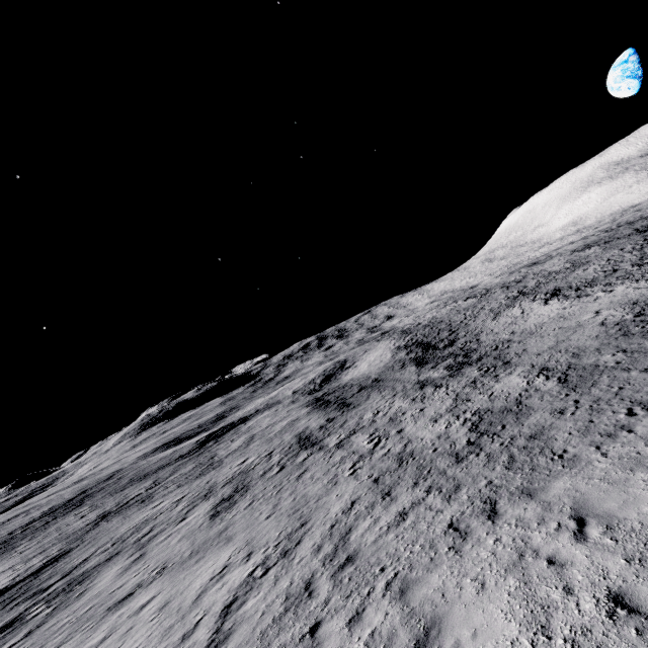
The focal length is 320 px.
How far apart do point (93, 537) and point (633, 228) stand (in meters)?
93.0

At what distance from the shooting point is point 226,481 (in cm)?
2598

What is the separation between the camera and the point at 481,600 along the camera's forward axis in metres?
5.81

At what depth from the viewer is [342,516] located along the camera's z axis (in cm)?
1217

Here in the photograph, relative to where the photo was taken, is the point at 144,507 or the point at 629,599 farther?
the point at 144,507

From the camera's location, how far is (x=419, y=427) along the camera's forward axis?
18750 mm

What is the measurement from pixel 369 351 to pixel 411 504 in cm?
5680

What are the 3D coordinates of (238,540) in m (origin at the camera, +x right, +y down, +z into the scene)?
(-3.87, 9.77, 14.65)

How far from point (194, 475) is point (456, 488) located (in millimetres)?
29934

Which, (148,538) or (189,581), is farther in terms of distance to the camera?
(148,538)

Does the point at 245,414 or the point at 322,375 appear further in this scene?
the point at 322,375

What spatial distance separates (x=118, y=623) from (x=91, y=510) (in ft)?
106

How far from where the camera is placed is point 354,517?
11672 millimetres

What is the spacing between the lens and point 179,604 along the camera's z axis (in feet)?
37.0

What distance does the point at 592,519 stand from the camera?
6.53 metres

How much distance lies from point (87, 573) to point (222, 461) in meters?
14.5

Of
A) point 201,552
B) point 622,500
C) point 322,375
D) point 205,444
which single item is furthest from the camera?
point 322,375

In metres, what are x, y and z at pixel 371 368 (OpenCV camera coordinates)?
(7.42, 6.94, 51.06)

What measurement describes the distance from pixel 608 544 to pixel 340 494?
10267 millimetres

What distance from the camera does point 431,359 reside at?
39.5 metres

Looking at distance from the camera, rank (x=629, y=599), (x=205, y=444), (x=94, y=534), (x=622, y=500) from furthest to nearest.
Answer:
1. (x=205, y=444)
2. (x=94, y=534)
3. (x=622, y=500)
4. (x=629, y=599)

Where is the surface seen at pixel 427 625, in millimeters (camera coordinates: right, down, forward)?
(1873, 5436, 5848)

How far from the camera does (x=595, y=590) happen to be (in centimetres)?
500
